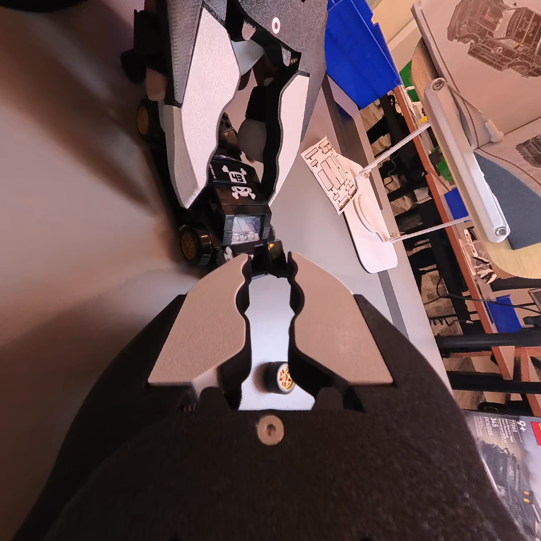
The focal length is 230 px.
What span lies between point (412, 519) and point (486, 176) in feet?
1.211

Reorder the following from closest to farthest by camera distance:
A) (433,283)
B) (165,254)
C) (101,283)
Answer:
1. (101,283)
2. (165,254)
3. (433,283)

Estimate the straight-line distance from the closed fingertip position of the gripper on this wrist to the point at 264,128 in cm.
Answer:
10.6

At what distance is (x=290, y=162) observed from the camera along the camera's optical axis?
17.7cm

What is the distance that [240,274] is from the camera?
10.7cm

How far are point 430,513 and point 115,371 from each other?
0.255ft

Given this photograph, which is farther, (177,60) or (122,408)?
(177,60)

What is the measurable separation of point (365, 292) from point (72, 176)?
34.2 cm

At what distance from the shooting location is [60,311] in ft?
0.376

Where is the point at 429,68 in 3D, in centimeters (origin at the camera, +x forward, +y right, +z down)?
(28.3, 19.8, -25.2)

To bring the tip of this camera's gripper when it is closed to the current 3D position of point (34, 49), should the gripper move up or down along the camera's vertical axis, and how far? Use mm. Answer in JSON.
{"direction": "up", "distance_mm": 129}

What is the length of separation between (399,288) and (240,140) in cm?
39.7

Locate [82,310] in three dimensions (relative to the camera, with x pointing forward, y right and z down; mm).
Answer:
(120, -100, 21)

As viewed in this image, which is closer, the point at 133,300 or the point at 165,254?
the point at 133,300

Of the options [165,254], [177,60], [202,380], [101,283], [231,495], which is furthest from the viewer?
[165,254]

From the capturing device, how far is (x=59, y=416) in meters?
0.104

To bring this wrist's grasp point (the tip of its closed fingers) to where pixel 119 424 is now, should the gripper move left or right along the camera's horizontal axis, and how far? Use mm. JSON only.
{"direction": "left", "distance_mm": 36}

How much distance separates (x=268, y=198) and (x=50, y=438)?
18.5 cm

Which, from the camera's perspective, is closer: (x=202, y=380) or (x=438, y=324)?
(x=202, y=380)

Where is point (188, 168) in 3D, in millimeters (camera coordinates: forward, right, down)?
(130, -47, -58)

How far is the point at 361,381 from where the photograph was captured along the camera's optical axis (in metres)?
0.063

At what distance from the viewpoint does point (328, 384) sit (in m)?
0.066

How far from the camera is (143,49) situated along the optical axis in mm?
116

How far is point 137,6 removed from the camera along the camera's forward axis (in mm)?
206

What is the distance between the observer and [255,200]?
0.573ft

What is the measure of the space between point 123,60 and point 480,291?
1.778 metres

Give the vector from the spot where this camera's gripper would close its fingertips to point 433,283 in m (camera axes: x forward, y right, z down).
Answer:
(3.015, 2.269, 0.194)
